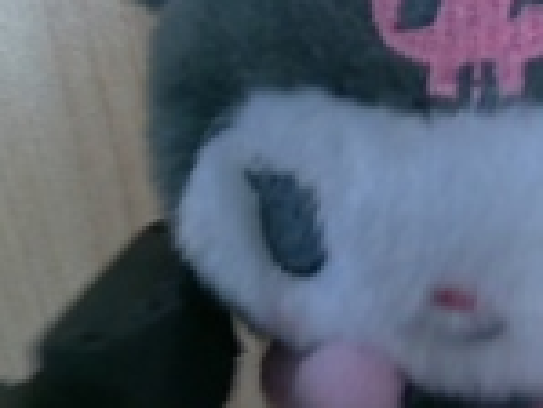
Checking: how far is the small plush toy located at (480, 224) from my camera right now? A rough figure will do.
About 6 centimeters.
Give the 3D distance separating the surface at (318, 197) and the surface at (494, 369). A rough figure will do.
About 2 centimeters.
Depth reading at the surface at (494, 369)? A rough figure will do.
About 6 centimeters.
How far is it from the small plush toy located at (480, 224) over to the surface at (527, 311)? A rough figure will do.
About 1 centimeter.
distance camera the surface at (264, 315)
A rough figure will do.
About 7 centimeters.
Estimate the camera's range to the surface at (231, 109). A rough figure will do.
About 7 centimeters.
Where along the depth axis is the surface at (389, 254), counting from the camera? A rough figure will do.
About 6 centimeters.
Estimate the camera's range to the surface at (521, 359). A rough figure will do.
About 6 centimeters.
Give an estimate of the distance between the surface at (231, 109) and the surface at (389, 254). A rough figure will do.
About 2 centimeters.
